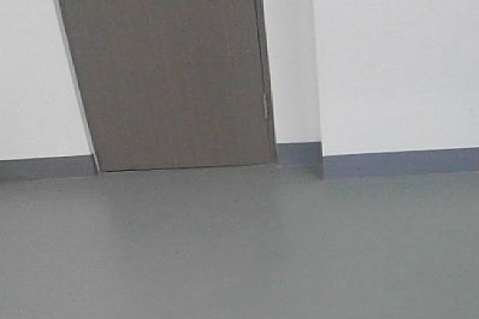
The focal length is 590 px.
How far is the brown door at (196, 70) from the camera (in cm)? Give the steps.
Physical size ~ 87.6 cm
Edge pixels: (77, 77), (268, 67)
Size in the image = sqrt((268 - 77)**2 + (77 - 67)**2) = 191 px
Depth = focal length * physical size / size in the image = 590 * 87.6 / 191 = 270.6 cm
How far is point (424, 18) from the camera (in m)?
2.258
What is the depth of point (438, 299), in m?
1.686
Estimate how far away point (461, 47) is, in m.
2.291
